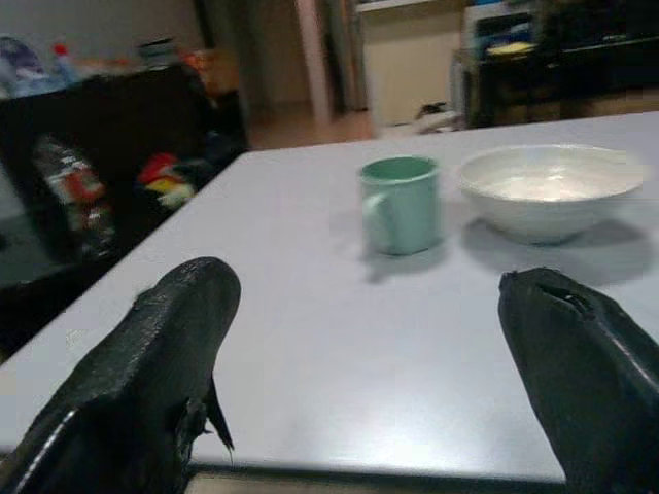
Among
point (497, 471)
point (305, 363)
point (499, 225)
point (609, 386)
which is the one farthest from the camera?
point (499, 225)

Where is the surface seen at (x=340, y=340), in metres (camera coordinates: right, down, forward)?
(0.006, 0.070, 0.322)

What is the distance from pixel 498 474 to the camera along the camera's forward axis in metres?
0.21

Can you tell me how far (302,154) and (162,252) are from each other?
374 mm

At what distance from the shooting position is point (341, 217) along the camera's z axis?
0.51 metres

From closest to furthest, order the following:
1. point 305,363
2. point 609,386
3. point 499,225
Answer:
point 609,386, point 305,363, point 499,225

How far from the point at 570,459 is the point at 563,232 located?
13.33 inches

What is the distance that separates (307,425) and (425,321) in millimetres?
124

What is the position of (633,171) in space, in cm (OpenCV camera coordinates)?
(26.5, -6.9, 36.4)

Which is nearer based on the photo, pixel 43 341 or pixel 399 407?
pixel 399 407

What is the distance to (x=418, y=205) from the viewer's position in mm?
391

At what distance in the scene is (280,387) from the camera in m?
0.29

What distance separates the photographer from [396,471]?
0.23 meters

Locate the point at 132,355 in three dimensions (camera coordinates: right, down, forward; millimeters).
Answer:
(-29, 15, 61)

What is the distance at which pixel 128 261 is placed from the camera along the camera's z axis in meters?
0.50

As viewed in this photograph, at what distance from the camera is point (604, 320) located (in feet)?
0.23

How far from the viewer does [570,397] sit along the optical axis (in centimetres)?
7.2

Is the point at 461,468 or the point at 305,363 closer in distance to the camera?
the point at 461,468

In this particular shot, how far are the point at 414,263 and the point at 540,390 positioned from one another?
320 millimetres

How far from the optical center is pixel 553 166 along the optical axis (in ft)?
1.46

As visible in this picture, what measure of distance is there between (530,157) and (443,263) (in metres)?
0.17

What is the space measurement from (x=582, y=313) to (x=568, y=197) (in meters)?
0.41

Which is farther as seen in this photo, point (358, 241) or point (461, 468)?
point (358, 241)
